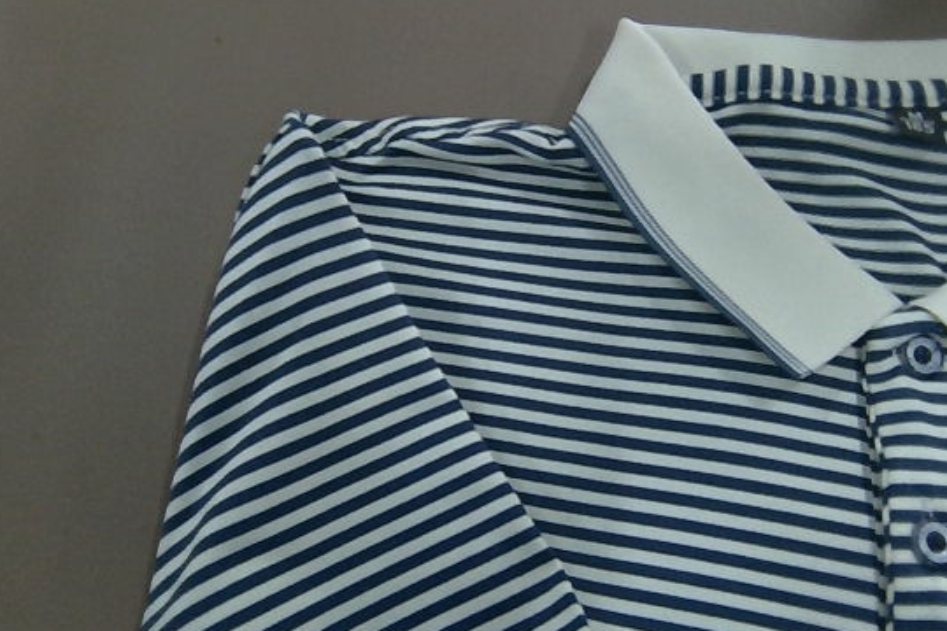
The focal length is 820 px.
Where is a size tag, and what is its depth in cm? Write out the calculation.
Position in the image: (921, 123)
Edges: (897, 126), (944, 126)
Apparent size = 944 − 897 = 47 px
Physical size ≈ 1.4 cm
Distance = focal length × physical size ÷ apparent size = 820 × 1.4 ÷ 47 = 24.4 cm
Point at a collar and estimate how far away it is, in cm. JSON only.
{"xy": [676, 172], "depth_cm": 23.2}
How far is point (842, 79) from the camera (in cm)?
24.4
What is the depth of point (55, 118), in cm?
25.5
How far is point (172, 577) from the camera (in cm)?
19.8
